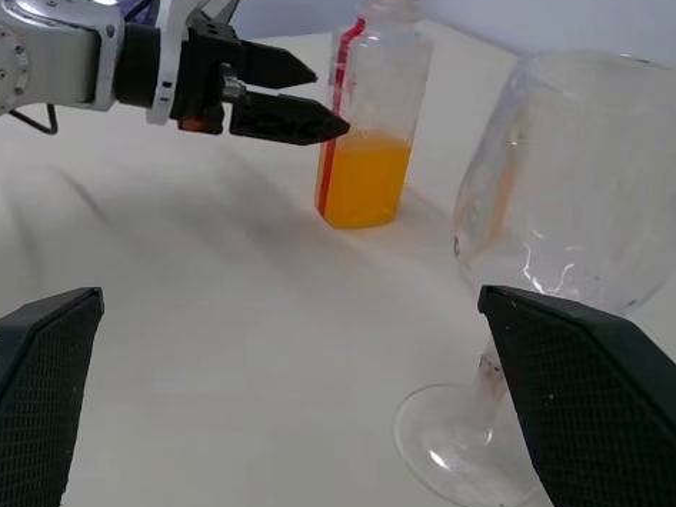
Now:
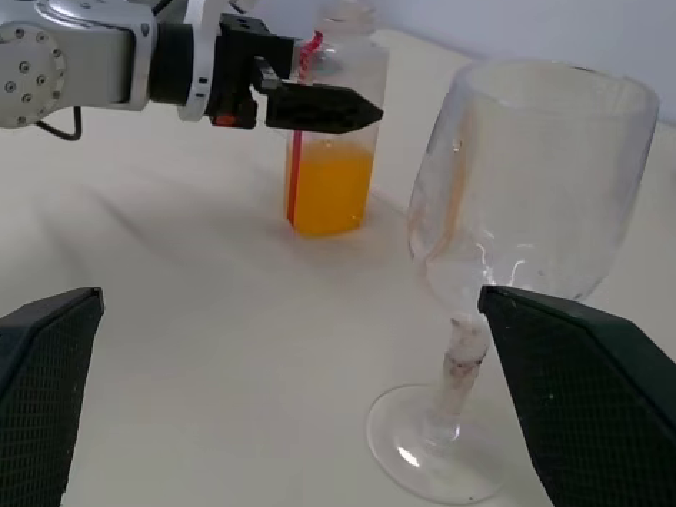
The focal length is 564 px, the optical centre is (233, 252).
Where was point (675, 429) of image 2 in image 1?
on the gripper
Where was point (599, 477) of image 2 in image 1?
on the gripper
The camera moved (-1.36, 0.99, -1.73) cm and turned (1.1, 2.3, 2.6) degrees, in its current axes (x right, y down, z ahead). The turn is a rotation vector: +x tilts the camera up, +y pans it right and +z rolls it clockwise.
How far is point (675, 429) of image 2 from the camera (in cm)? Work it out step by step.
Match in image 1: it moves with the camera, so can't triangulate
Depth by eye ≈ 6.0 cm
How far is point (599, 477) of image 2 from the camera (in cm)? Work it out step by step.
Match in image 1: it moves with the camera, so can't triangulate
Depth by eye ≈ 7.1 cm
